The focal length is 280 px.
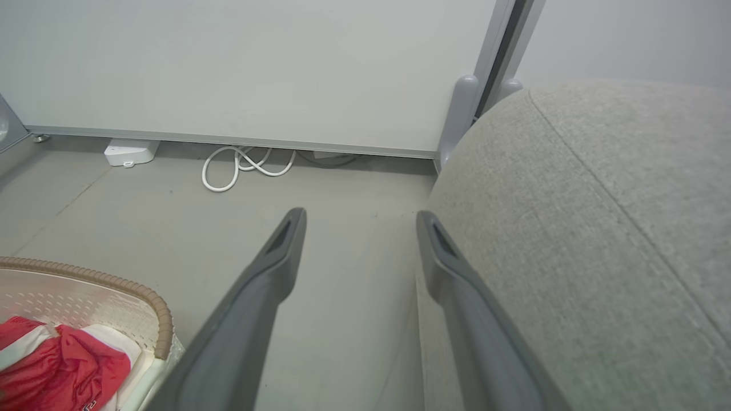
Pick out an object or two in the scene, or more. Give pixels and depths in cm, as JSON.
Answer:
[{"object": "seat", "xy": [599, 228], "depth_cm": 11.6}]

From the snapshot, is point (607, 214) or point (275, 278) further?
point (607, 214)

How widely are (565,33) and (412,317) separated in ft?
1.685

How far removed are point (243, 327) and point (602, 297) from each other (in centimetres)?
12.5

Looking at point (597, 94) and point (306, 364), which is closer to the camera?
point (597, 94)

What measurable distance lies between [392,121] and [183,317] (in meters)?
0.483

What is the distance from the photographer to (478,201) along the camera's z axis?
0.193m

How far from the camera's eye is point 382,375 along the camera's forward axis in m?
0.360

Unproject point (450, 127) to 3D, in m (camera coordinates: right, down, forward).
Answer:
(0.173, -0.151, 0.555)

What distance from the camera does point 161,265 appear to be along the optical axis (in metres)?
0.449

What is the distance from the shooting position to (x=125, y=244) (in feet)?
1.546

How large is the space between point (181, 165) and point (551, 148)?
711mm

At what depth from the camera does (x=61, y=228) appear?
485 mm

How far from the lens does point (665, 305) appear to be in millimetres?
87

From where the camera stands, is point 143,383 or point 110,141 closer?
point 143,383

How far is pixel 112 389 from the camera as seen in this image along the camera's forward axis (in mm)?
300

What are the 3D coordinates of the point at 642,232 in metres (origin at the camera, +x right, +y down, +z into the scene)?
(0.110, 0.011, 0.105)

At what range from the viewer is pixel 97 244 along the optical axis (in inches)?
18.39
